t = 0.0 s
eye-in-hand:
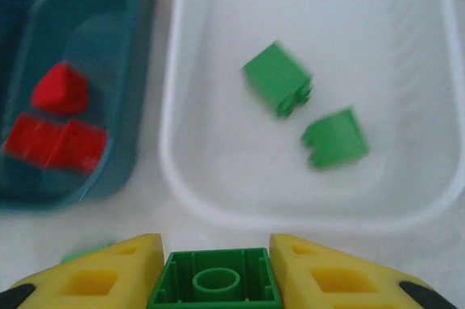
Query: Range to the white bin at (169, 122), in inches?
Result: About 7.5 in.
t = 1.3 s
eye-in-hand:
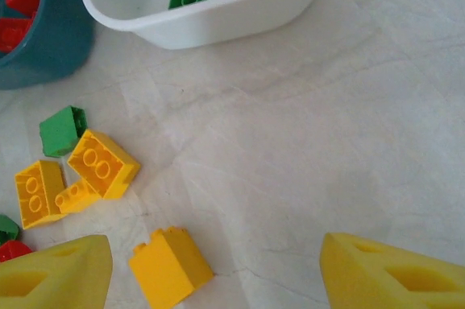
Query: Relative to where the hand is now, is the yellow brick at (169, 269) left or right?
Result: Left.
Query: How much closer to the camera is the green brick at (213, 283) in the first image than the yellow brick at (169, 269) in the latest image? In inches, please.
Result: 4.2 in.
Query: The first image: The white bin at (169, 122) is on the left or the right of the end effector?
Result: Left.
